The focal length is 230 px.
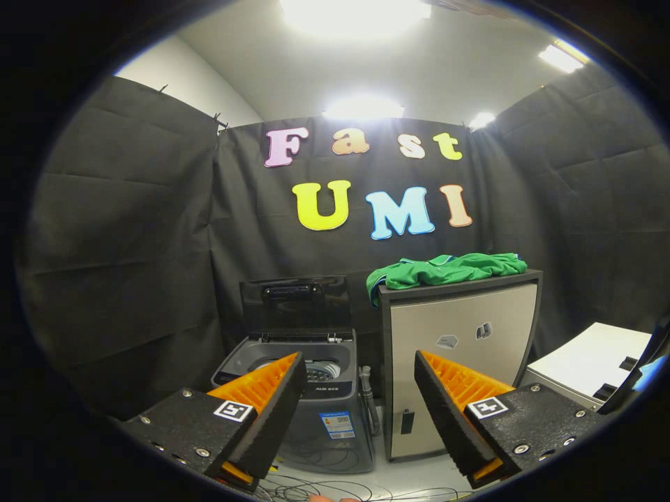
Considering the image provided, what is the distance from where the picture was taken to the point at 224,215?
111.0 cm

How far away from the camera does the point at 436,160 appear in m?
1.27

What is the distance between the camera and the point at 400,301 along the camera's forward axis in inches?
16.20

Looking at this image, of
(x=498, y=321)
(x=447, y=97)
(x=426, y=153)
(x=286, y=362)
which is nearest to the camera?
(x=286, y=362)

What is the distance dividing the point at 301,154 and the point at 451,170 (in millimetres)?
955

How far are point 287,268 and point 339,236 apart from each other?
0.34m

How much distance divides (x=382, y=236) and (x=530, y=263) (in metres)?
0.86

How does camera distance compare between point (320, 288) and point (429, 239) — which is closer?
point (320, 288)

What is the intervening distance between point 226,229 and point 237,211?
0.12m

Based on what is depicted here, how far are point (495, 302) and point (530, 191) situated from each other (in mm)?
1028

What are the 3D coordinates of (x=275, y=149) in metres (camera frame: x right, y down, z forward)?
(-0.380, -0.708, 1.237)

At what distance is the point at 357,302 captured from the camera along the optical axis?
118.2cm

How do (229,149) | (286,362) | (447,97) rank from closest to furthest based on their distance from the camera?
(286,362)
(229,149)
(447,97)

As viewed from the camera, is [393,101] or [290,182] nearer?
[290,182]

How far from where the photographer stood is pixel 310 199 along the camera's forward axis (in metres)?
1.26

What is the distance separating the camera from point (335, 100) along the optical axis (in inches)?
86.88

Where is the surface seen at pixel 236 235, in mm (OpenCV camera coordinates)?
(-519, -97, 1119)

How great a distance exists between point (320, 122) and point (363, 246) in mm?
1006

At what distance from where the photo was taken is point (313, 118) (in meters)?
1.30

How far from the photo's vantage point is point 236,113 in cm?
153.5

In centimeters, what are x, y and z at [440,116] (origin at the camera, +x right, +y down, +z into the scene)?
(135.5, -215.9, 237.0)

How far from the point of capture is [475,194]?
1223 millimetres

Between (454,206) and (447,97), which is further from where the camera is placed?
(447,97)
